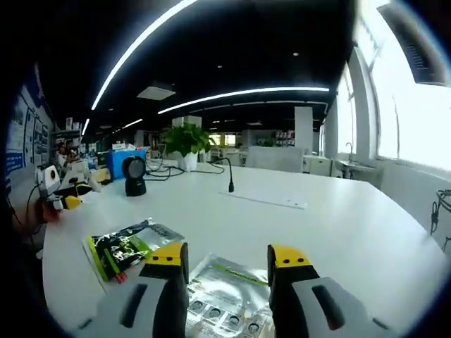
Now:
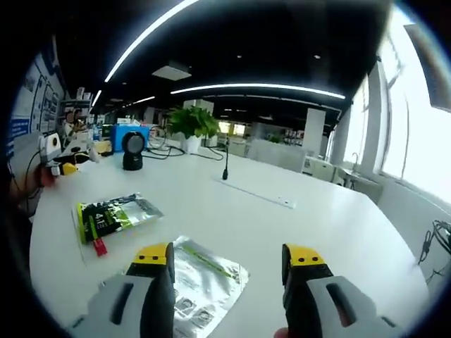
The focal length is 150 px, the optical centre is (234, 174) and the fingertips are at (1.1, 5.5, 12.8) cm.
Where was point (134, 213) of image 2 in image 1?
[153, 240]
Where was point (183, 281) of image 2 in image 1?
[223, 299]
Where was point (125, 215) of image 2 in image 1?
[144, 244]
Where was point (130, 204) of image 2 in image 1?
[145, 231]
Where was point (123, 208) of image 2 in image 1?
[139, 236]
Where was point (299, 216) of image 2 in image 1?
[310, 215]
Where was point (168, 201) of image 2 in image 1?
[181, 221]
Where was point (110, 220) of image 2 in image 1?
[129, 250]
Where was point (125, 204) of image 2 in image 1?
[139, 232]
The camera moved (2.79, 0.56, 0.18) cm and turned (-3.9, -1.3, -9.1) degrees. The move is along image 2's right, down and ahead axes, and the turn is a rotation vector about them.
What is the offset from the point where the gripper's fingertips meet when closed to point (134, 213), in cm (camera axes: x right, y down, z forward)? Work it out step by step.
Match in image 1: (153, 240)
Lens distortion: too large to triangulate
Depth by eye ≈ 21.0 cm
Right of the camera ≈ -17.1 cm
Down from the camera ≈ 6.8 cm
From the fingertips = (right, down, depth) − fingertips = (-17.1, 6.8, 21.0) − (1.1, 5.5, 12.8) = (-18.2, 1.3, 8.2) cm
Between the fingers? no
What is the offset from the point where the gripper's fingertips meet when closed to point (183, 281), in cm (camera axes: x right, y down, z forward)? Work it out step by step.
Match in image 1: (223, 299)
Lens distortion: too large to triangulate
Depth by eye ≈ 13.3 cm
Right of the camera ≈ -5.9 cm
Down from the camera ≈ 12.4 cm
From the fingertips = (right, down, depth) − fingertips = (-5.9, 12.4, 13.3) − (1.1, 5.5, 12.8) = (-7.0, 6.9, 0.5) cm
Between the fingers? no
